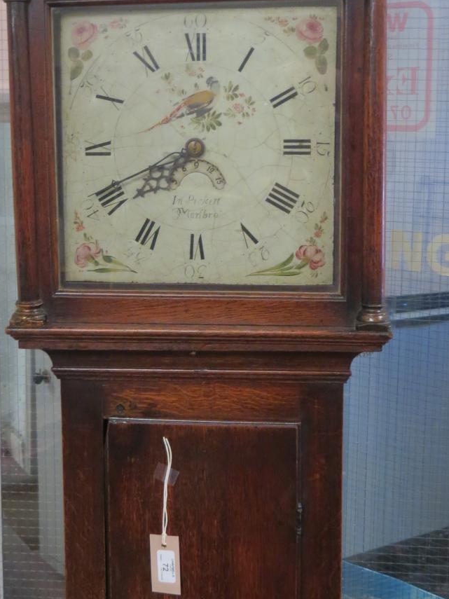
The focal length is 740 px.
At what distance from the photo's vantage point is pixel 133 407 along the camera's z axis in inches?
38.4

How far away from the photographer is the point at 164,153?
0.89 meters

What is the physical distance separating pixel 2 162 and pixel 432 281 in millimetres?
800

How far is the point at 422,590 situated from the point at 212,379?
733mm

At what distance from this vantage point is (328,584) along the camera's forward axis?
1.00m

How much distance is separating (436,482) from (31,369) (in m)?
0.77

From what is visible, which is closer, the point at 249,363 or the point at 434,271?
the point at 249,363

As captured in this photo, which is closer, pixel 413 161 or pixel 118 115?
pixel 118 115

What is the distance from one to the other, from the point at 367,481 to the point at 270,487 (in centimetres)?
49

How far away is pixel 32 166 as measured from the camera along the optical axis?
89 centimetres

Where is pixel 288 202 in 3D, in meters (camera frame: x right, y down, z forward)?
(0.08, -0.12, 0.89)

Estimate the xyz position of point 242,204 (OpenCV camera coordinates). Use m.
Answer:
(0.02, -0.12, 0.89)

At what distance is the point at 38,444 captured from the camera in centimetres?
138

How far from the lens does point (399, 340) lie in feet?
4.48

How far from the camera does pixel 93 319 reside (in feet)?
3.04

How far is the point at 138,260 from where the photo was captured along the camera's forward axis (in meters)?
0.92

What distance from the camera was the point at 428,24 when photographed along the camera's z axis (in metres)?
1.25

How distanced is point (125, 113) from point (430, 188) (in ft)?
2.12

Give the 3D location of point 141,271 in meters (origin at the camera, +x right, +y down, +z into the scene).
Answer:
(-0.10, -0.04, 0.92)

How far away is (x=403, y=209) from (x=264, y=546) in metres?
0.63

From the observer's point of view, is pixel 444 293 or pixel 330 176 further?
pixel 444 293
